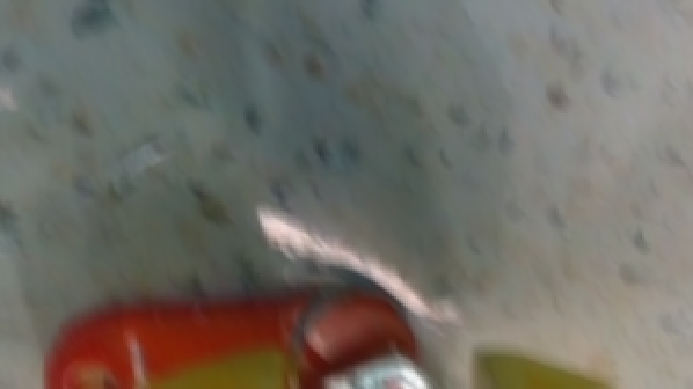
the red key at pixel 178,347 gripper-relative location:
Left by 1.0 inches, up by 0.2 inches and back by 0.0 inches
